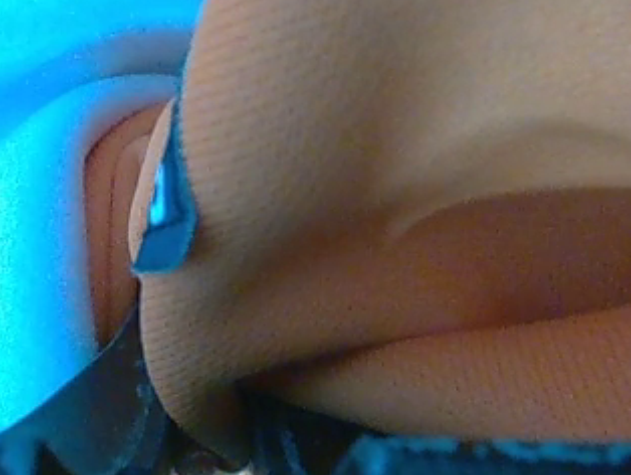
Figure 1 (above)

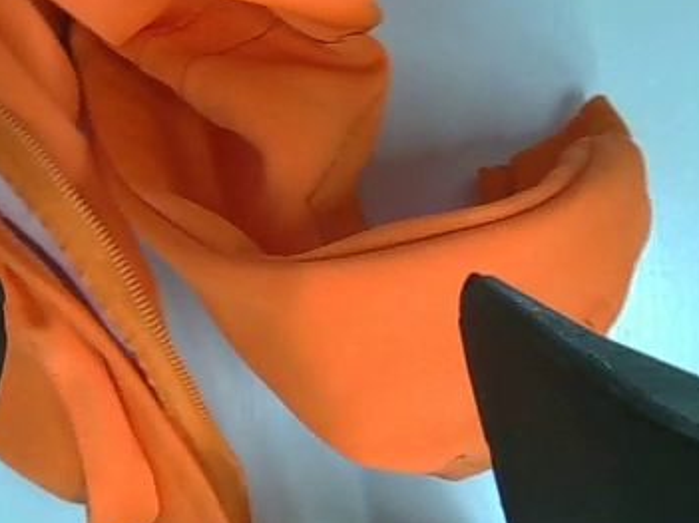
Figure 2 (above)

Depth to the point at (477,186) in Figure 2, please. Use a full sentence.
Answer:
The range from the camera to the point at (477,186) in Figure 2 is 14.2 inches.
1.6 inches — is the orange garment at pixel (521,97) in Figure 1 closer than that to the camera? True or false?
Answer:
false
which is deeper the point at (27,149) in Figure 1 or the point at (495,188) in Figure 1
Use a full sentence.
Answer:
Ranking the point at (27,149) in Figure 1 and the point at (495,188) in Figure 1 by depth, the farther comes out as the point at (27,149) in Figure 1.
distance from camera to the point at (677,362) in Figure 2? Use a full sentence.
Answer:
Judging by eye, the point at (677,362) in Figure 2 is 14.8 inches from the camera.
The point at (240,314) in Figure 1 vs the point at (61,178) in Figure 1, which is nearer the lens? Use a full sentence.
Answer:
In the depth comparison of the point at (240,314) in Figure 1 and the point at (61,178) in Figure 1, the closer one is the point at (240,314) in Figure 1.
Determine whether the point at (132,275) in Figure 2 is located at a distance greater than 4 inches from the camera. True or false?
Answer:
true
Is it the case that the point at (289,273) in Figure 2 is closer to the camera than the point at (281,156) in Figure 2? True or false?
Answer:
true
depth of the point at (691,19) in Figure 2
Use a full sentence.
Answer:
The z-distance from the camera to the point at (691,19) in Figure 2 is 14.3 inches.
